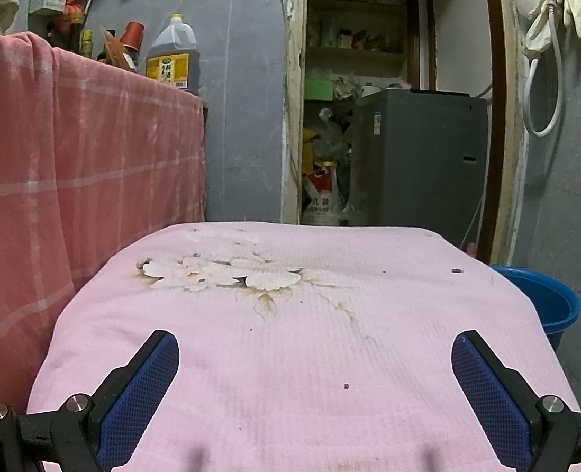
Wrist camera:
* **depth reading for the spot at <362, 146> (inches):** 57
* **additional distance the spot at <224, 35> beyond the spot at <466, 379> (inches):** 26
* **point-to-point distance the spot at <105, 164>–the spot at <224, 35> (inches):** 24
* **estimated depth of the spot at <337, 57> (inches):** 76
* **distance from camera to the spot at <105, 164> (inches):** 14
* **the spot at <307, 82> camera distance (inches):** 72
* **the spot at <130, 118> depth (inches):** 16
